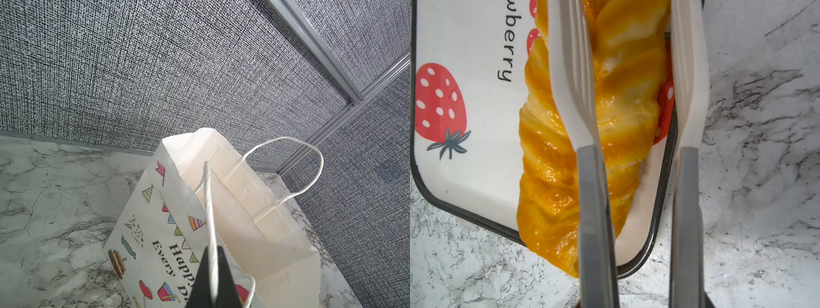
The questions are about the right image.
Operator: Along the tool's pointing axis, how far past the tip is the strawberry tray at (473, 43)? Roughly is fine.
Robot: around 7 inches
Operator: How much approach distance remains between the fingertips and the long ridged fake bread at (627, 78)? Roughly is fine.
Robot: around 3 inches
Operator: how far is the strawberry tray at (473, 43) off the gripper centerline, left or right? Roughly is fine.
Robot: 6 inches to the left
